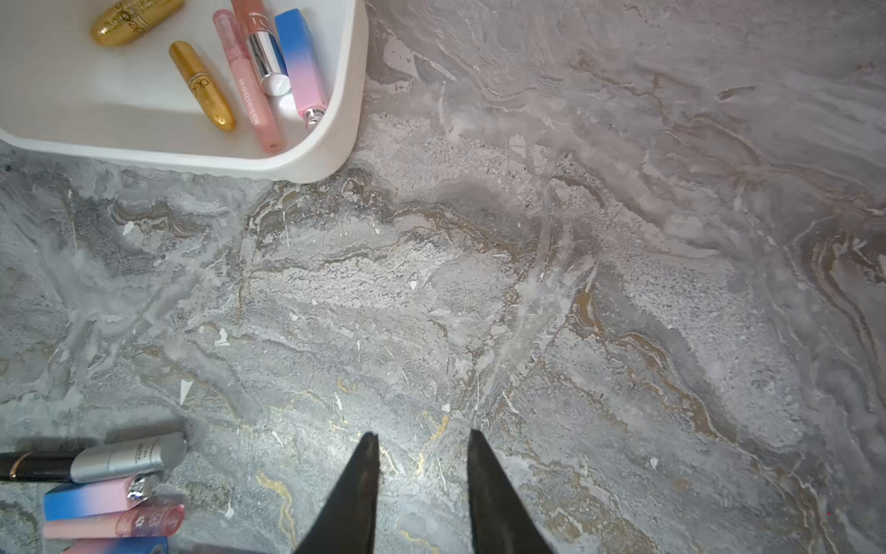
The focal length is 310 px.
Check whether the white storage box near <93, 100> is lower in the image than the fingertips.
No
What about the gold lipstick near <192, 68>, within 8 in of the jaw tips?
No
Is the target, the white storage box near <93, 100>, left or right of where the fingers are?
left
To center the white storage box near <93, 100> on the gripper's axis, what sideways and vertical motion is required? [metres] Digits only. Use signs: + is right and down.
(-0.284, -0.093)
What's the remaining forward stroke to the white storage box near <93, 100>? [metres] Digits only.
0.231
